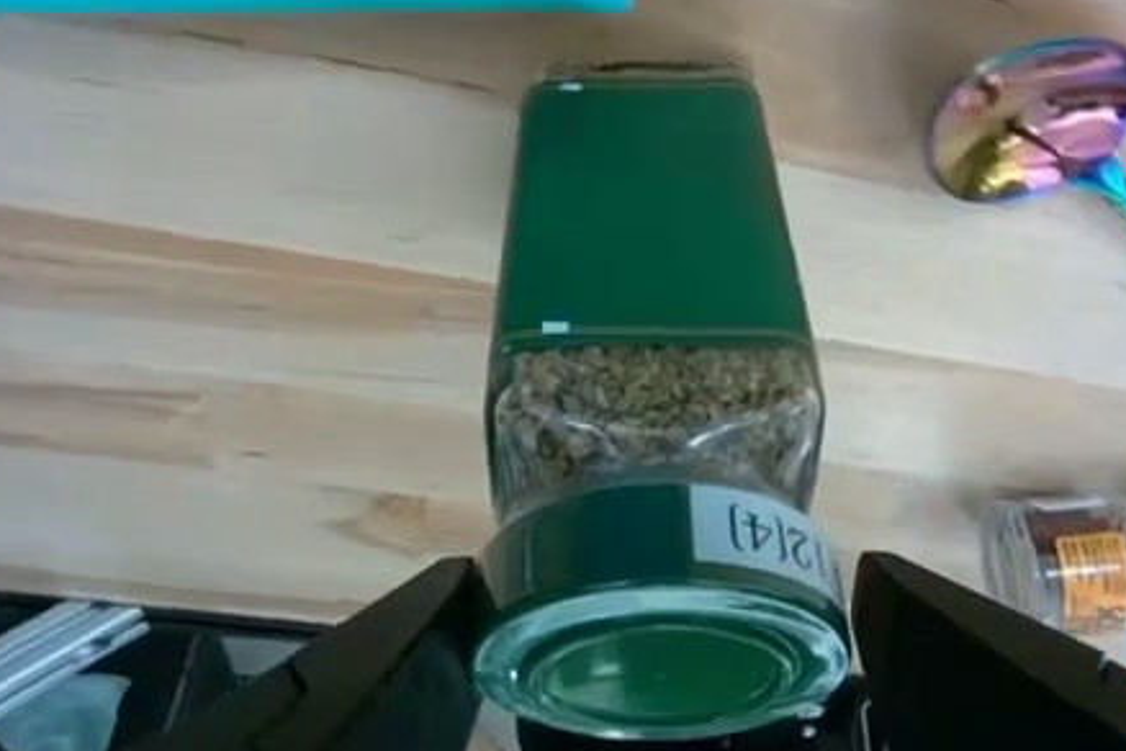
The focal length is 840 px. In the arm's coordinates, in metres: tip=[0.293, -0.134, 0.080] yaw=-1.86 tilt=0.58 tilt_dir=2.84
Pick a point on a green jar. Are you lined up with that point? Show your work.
Green jar: pixel (659, 387)
Where the gripper would land: (668, 587)
Error right in the image ≈ -0.002 m
Error up in the image ≈ 0.024 m
Image right, in the arm's axes = (cos(yaw), sin(yaw)) = (cos(-1.86), sin(-1.86)) = (-0.285, -0.958)
Image up, in the arm's axes = (-sin(yaw), cos(yaw)) = (0.958, -0.285)
Move = error right · image right + error up · image up = -0.002 · (-0.285, -0.958) + 0.024 · (0.958, -0.285) = (0.024, -0.005) m
New position = tip + move = (0.293, -0.134) + (0.024, -0.005) = (0.317, -0.139) m
Distance to move = √(0.024² + (-0.005)²) = 0.025 m
Lined up (within 0.02 m)? 0.025 ≥ 0.02, so no
